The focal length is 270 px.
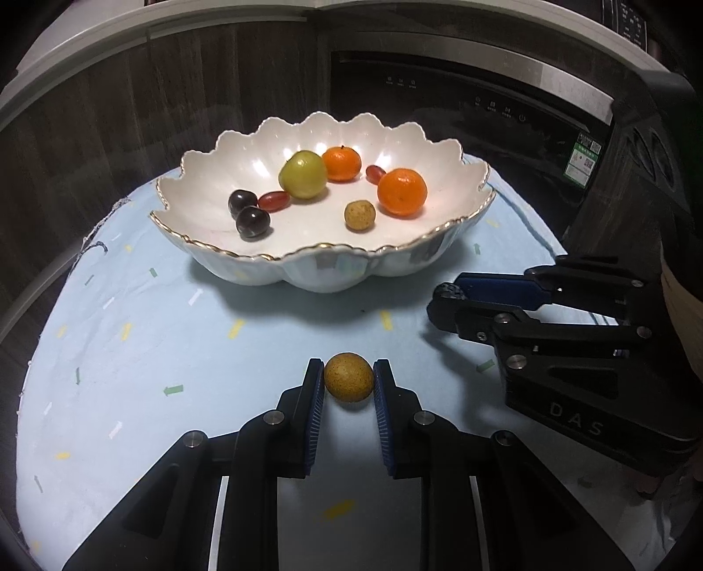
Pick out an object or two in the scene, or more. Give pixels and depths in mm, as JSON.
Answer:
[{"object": "small tan speckled round fruit", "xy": [349, 376], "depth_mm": 109}, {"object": "pale blue cloth", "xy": [131, 352], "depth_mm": 146}]

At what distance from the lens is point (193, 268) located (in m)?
0.199

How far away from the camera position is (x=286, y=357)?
154mm

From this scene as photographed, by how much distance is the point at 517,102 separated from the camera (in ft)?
0.916

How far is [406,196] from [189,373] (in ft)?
0.698

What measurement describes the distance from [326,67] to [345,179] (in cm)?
47.4

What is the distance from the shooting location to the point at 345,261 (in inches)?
4.72

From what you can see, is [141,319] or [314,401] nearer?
[314,401]

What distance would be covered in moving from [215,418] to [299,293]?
0.100m

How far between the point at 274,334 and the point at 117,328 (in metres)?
0.136

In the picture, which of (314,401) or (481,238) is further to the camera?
(481,238)

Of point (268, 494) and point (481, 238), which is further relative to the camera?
point (481, 238)

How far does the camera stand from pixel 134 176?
35.7 cm

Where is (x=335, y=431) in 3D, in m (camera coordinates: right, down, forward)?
(-0.005, 0.067, 0.126)

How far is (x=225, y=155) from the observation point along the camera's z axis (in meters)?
0.247

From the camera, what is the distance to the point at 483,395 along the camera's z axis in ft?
0.452

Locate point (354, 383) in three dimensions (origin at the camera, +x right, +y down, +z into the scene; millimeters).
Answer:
(4, 35, 109)

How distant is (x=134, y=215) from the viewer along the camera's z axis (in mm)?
255
